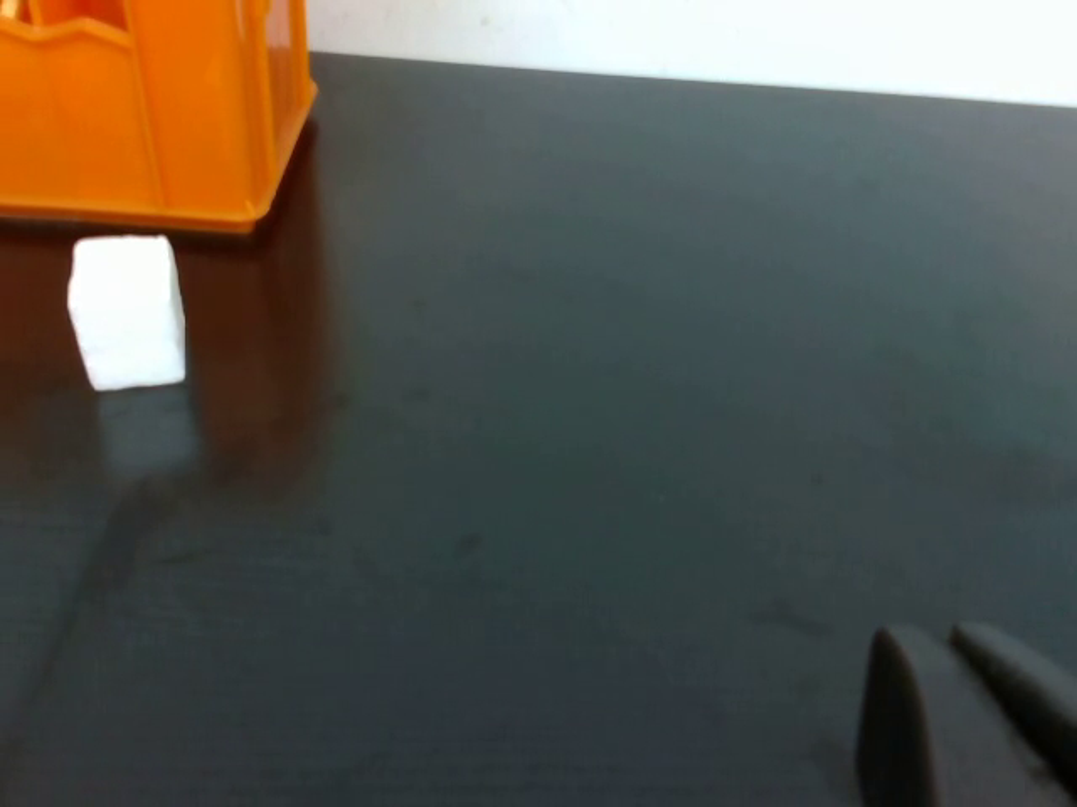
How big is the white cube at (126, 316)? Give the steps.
Real size ≈ 4.7 cm
Opposite edges: (119, 237), (133, 386)
Size in the image = √((133 − 119)² + (386 − 237)²) = 150 px
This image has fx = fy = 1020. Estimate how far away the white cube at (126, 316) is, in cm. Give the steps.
Distance = focal length × real size / size in the image = 1020 × 4.7 / 150 = 32.0 cm
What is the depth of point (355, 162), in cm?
45.4
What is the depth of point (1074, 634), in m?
0.28
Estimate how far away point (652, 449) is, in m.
0.32
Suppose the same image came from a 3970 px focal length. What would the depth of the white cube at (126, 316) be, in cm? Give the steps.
Distance = focal length × real size / size in the image = 3970 × 4.7 / 150 = 124.4 cm
